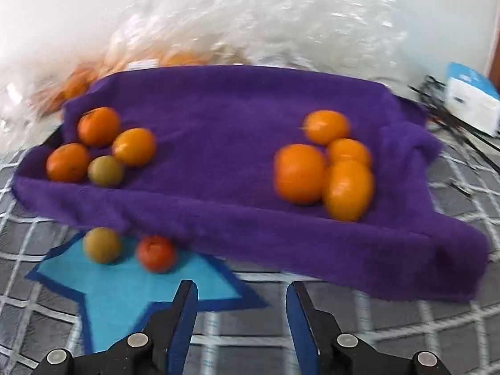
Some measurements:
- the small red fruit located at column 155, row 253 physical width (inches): 1.0
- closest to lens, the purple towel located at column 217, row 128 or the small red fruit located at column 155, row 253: small red fruit
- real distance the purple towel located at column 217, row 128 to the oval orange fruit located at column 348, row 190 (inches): 5.6
